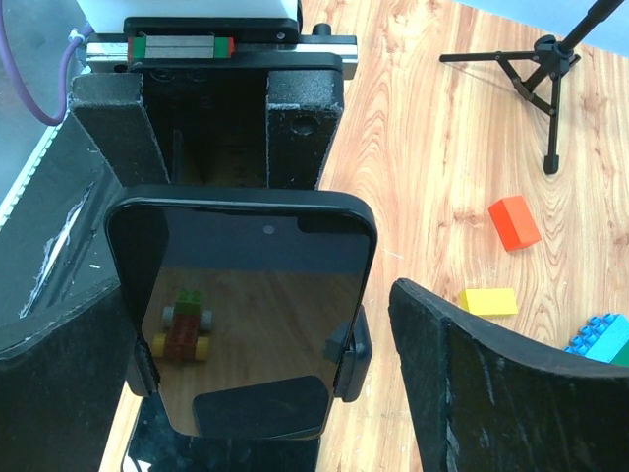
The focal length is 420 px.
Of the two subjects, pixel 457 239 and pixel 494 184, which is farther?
pixel 494 184

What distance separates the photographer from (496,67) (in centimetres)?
54.9

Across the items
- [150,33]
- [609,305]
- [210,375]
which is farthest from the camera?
[609,305]

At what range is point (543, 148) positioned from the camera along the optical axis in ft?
1.690

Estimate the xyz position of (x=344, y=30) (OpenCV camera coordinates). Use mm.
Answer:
(36, -253, 522)

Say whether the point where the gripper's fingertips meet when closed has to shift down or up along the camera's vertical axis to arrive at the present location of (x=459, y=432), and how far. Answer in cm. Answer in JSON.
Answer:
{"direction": "down", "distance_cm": 2.5}

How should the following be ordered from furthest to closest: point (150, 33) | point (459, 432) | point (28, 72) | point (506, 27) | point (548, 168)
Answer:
point (506, 27) → point (548, 168) → point (28, 72) → point (150, 33) → point (459, 432)

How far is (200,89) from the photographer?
0.376 feet

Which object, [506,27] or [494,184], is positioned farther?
[506,27]

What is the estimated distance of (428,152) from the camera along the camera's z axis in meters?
0.479

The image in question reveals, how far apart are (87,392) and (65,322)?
2.3 centimetres

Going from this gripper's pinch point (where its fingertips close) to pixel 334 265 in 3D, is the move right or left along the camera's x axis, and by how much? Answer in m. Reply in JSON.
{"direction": "right", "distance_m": 0.023}

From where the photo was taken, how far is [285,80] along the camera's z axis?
0.113 metres

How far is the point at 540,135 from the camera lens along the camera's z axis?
0.522m

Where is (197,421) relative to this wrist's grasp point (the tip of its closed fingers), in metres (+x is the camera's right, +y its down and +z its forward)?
(-0.030, 0.058, 0.019)

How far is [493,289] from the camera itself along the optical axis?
417 mm

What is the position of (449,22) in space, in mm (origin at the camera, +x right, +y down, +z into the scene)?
(176, -280, 563)

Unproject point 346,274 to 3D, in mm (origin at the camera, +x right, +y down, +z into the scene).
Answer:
(9, 11, 118)

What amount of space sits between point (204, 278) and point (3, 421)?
0.056 meters

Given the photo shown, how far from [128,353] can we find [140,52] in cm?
9.2

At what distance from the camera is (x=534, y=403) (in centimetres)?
6.5

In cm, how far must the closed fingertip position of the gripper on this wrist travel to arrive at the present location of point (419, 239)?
31.3

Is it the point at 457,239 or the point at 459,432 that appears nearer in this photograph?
the point at 459,432

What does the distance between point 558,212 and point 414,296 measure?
43.5 centimetres

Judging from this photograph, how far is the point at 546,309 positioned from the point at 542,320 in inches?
0.54

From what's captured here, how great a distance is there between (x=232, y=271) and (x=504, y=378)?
0.231ft

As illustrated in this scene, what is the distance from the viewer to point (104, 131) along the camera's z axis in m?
0.115
